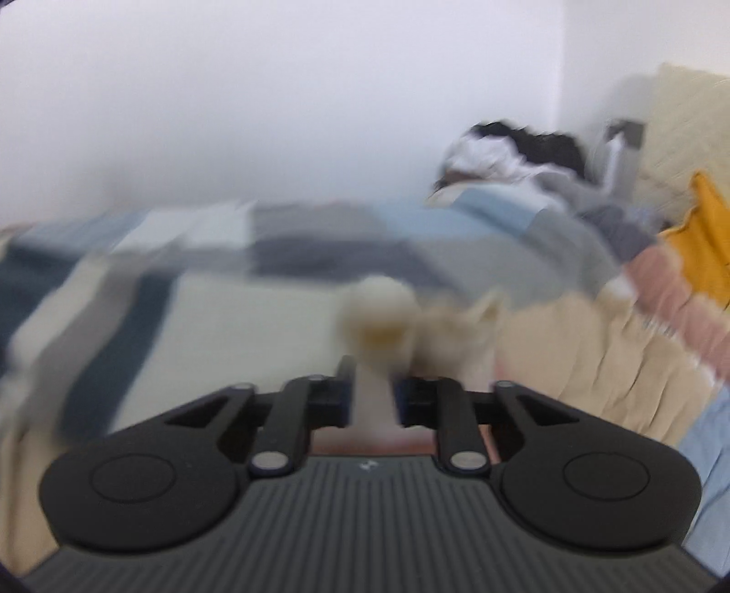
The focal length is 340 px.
**The surface at x=317, y=327 is how far from the camera (cm)?**
22.8 cm

**Measure the surface at x=317, y=327 to the surface at x=102, y=337, straight line. Give it in cm.**
14.7 cm

**From the viewpoint of this shot, is the surface at x=368, y=169 under 47 cm away? Reply YES or NO.**
NO

**need distance the surface at x=368, y=169 to the surface at x=416, y=191
Give it in cm.**
18.2 cm

